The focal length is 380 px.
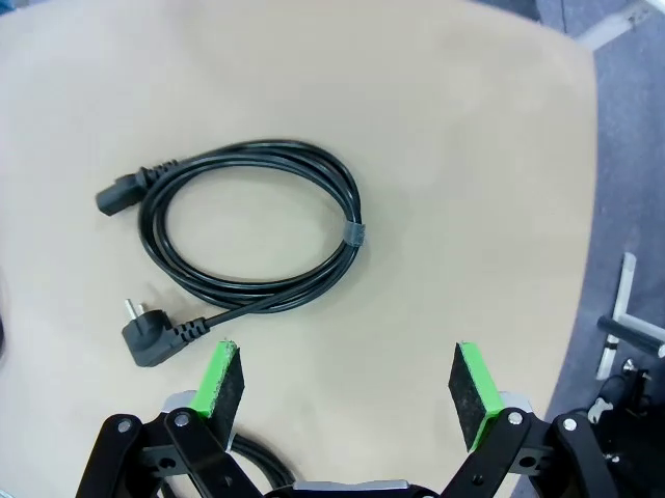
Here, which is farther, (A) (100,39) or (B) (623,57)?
(B) (623,57)

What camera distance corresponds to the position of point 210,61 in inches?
9.30

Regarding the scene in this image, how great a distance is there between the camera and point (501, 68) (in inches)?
9.14

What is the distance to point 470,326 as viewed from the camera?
0.249 meters

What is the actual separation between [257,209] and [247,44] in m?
0.122

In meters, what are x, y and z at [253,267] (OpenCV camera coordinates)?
(-0.054, 0.007, 0.249)

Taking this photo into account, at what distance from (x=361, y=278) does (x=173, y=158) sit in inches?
6.15

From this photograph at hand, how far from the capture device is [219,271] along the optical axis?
250mm

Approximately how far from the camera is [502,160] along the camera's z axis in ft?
0.782

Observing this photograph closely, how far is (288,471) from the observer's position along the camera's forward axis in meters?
0.262

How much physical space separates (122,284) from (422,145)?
9.41 inches

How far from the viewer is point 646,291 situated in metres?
1.152

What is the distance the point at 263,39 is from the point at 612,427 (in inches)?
63.42

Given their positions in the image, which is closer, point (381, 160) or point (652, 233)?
point (381, 160)

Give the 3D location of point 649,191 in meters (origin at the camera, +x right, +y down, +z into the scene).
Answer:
(1.270, -0.264, 1.099)

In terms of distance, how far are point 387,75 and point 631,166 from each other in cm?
142.6

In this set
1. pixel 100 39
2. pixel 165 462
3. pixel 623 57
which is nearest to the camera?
pixel 165 462

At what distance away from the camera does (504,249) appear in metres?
0.244

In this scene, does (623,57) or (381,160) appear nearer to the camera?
(381,160)

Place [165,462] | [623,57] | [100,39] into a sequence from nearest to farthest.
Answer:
1. [165,462]
2. [100,39]
3. [623,57]

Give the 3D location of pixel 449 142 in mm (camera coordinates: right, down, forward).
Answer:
(79, -78, 238)

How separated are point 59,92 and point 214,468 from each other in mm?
327

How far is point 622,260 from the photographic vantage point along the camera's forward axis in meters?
1.139
